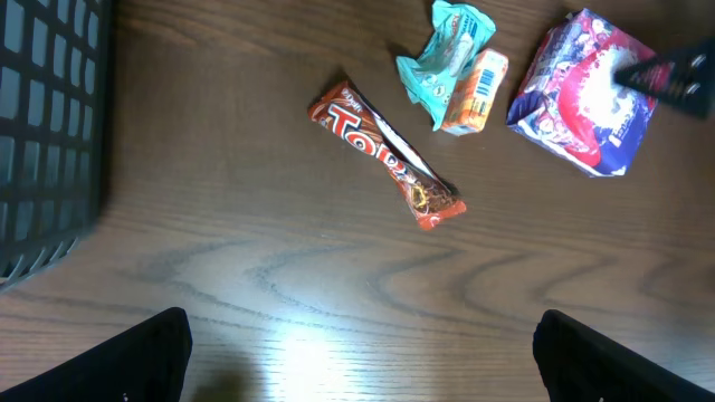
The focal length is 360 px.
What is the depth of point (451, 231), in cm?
38.6
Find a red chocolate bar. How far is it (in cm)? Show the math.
Position in the image: (343, 113)
Endpoints: (325, 95), (444, 218)
Apparent size = sqrt((444 - 325)^2 + (218 - 95)^2) = 171 px
Actual size ≈ 16.5 cm
Depth = focal length * actual size / apparent size = 360 * 16.5 / 171 = 34.7 cm
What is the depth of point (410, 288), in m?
0.381
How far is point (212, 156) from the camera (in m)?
0.345
